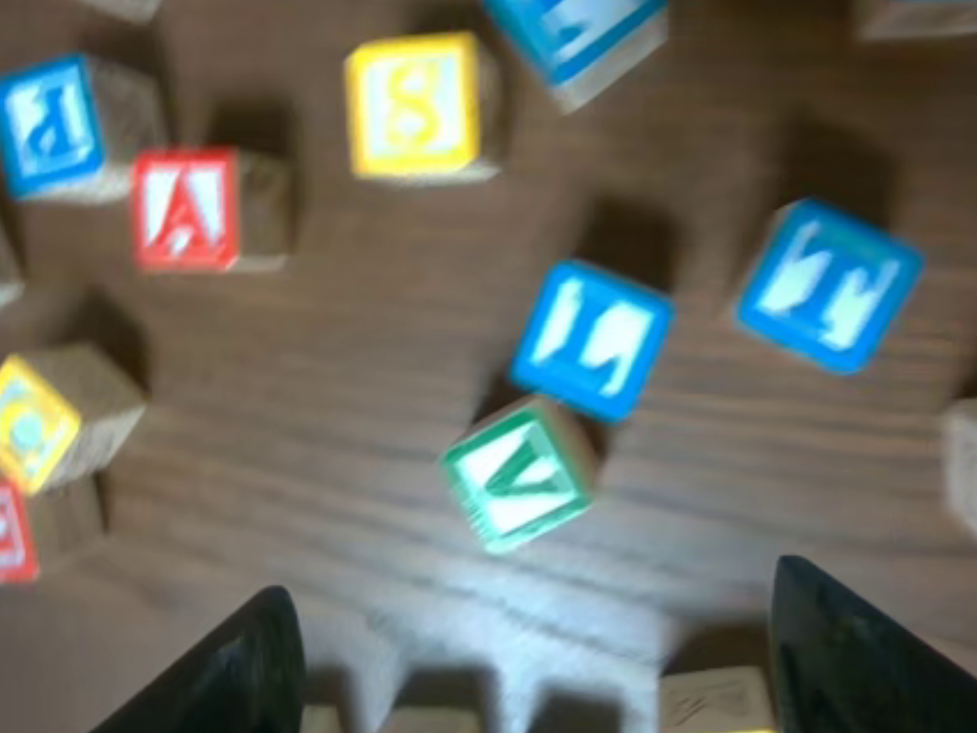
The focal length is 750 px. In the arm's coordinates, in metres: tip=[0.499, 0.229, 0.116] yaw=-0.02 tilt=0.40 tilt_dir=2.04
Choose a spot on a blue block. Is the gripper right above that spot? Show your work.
Blue block: at (600, 321)
Going straight down, the gripper lands at: (587, 474)
Gap right in the image: about 0.003 m
Gap up in the image: about 0.038 m
Image right, in the arm's axes = (cos(yaw), sin(yaw)) = (cos(-0.02), sin(-0.02)) = (1.000, -0.020)
Image up, in the arm's axes = (-sin(yaw), cos(yaw)) = (0.020, 1.000)
Move = gap right * image right + gap up * image up = 0.003 * (1.000, -0.020) + 0.038 * (0.020, 1.000) = (0.004, 0.038) m
Goal = tip + move = (0.499, 0.229) + (0.004, 0.038) = (0.503, 0.267) m
Distance to move = sqrt(0.004^2 + 0.038^2) = 0.038 m
Lined up (within 0.02 m)? 0.038 >= 0.02, so no
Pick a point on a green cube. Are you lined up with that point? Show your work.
Green cube: at (524, 462)
Going straight down, the gripper lands at: (587, 474)
Gap right in the image: about -0.015 m
Gap up in the image: about 0.003 m
Image right, in the arm's axes = (cos(yaw), sin(yaw)) = (cos(-0.02), sin(-0.02)) = (1.000, -0.020)
Image up, in the arm's axes = (-sin(yaw), cos(yaw)) = (0.020, 1.000)
Move = gap right * image right + gap up * image up = -0.015 * (1.000, -0.020) + 0.003 * (0.020, 1.000) = (-0.015, 0.003) m
Goal = tip + move = (0.499, 0.229) + (-0.015, 0.003) = (0.484, 0.232) m
Distance to move = sqrt((-0.015)^2 + 0.003^2) = 0.015 m
Lined up (within 0.02 m)? 0.015 < 0.02, so yes
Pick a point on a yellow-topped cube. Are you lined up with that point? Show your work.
Yellow-topped cube: at (420, 77)
Going straight down, the gripper lands at: (587, 474)
Gap right in the image: about -0.039 m
Gap up in the image: about 0.095 m
Image right, in the arm's axes = (cos(yaw), sin(yaw)) = (cos(-0.02), sin(-0.02)) = (1.000, -0.020)
Image up, in the arm's axes = (-sin(yaw), cos(yaw)) = (0.020, 1.000)
Move = gap right * image right + gap up * image up = -0.039 * (1.000, -0.020) + 0.095 * (0.020, 1.000) = (-0.037, 0.096) m
Goal = tip + move = (0.499, 0.229) + (-0.037, 0.096) = (0.462, 0.325) m
Distance to move = sqrt((-0.037)^2 + 0.096^2) = 0.103 m
Lined up (within 0.02 m)? 0.103 >= 0.02, so no
